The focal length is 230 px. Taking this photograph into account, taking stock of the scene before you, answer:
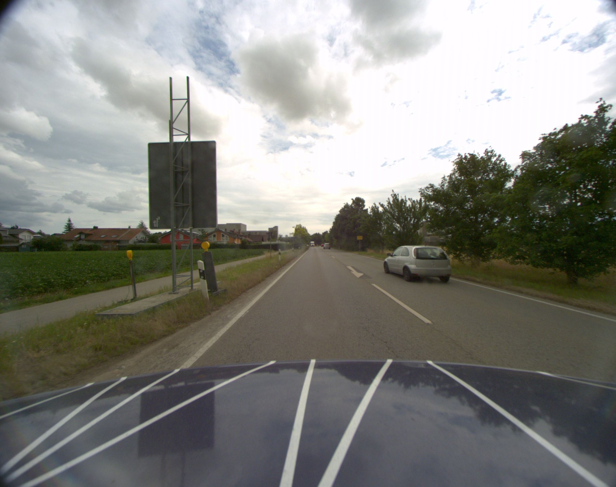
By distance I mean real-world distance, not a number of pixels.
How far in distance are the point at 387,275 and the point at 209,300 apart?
8.27m

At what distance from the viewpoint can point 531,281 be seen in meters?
8.24

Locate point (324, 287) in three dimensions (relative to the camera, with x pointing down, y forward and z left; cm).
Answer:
(164, 850, -64)

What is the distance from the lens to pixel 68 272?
998cm

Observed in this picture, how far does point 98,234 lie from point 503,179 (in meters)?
87.8

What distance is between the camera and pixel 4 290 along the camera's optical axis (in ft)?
26.3

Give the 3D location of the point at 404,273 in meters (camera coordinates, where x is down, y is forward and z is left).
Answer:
(1.17, 8.80, -3.81)

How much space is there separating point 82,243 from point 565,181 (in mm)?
89883

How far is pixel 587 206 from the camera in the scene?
7.69m

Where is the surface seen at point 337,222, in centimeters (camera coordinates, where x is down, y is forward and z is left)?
(-467, 5005, -677)

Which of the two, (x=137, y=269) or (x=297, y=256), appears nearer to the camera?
(x=137, y=269)

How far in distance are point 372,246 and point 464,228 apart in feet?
94.1

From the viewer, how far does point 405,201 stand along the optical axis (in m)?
22.2

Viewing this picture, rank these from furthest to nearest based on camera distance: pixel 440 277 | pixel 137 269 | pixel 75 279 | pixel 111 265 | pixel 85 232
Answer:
1. pixel 85 232
2. pixel 111 265
3. pixel 137 269
4. pixel 75 279
5. pixel 440 277

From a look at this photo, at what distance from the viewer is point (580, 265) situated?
7447mm

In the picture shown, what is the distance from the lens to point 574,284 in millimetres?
7668

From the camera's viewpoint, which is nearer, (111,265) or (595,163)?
(595,163)

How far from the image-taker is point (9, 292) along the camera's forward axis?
299 inches

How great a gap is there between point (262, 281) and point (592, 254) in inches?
448

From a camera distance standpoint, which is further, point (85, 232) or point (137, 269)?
point (85, 232)

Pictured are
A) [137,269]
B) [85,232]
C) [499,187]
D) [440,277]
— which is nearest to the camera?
[440,277]

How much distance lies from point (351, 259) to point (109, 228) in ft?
258

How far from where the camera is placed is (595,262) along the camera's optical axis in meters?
6.96
